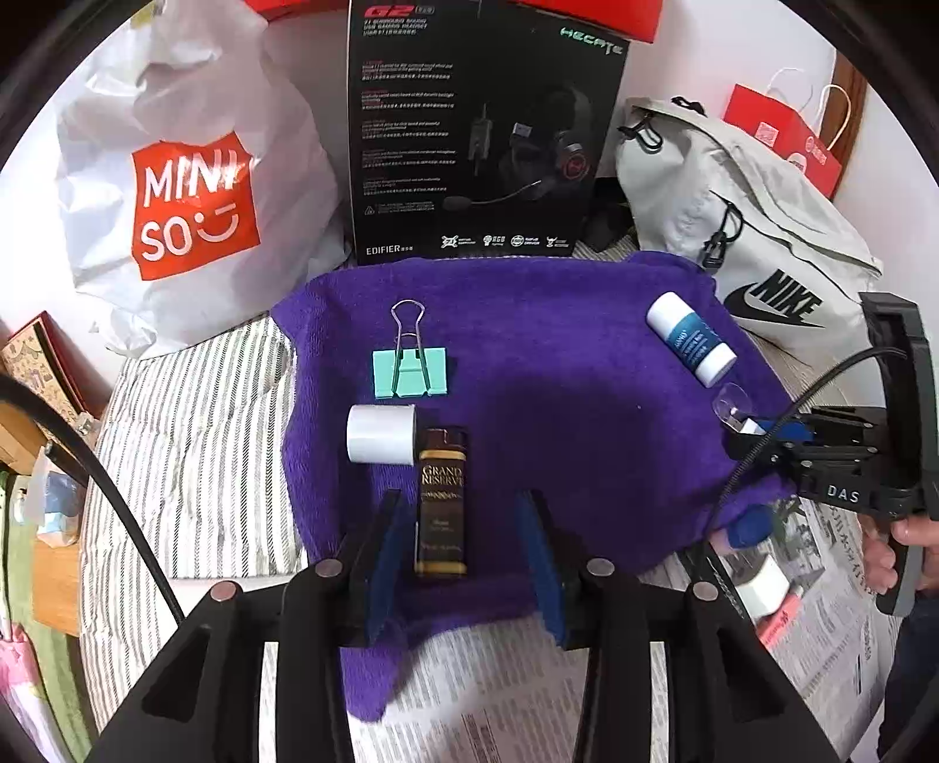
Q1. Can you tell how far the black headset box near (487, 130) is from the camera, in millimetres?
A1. I'd say 208 millimetres.

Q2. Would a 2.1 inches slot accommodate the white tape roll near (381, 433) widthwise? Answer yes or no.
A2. Yes

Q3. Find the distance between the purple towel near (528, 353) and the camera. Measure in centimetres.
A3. Its depth is about 23.5 centimetres.

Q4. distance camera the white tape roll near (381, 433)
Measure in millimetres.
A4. The depth is 161 millimetres.

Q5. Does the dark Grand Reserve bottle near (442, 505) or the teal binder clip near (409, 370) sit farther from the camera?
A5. The teal binder clip is further away.

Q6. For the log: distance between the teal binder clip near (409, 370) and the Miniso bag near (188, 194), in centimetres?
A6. Around 16.8 centimetres, point to point.

